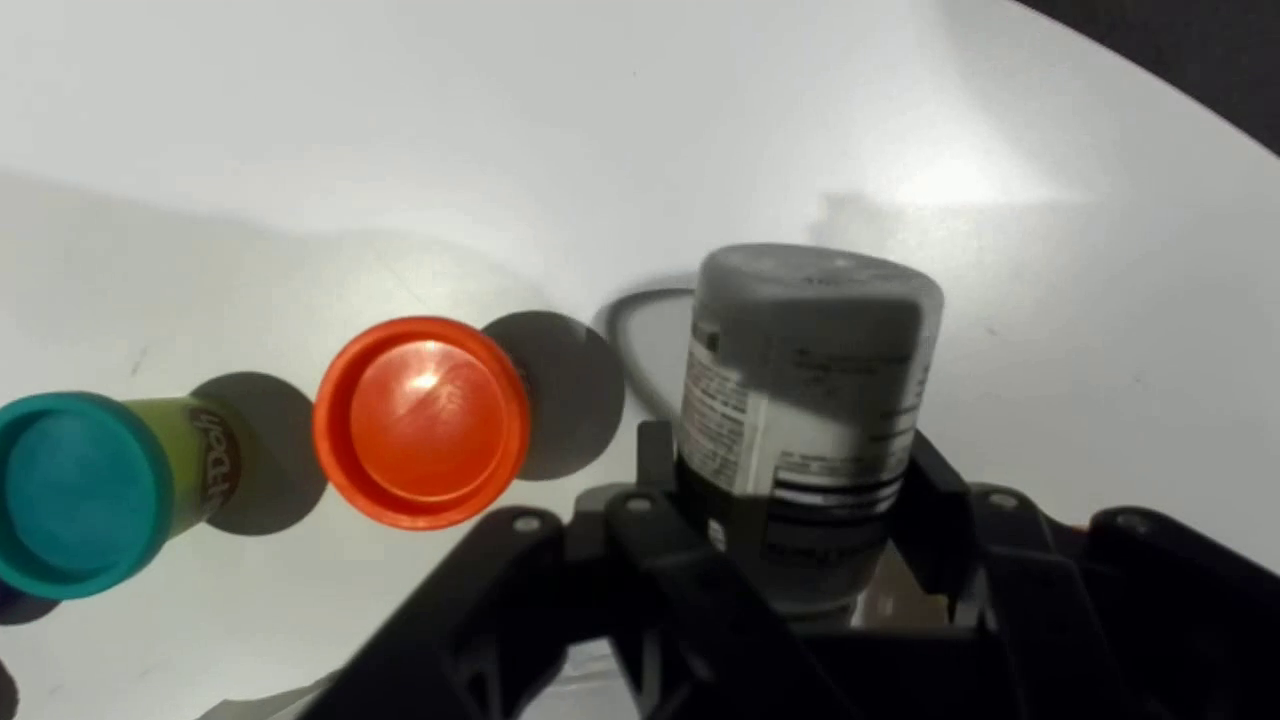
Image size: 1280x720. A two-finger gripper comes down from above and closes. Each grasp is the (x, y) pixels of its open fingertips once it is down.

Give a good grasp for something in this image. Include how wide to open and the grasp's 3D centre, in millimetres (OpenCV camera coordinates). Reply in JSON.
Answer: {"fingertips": [[394, 287], [515, 523]], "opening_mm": 73, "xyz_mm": [-52, 12, 202]}

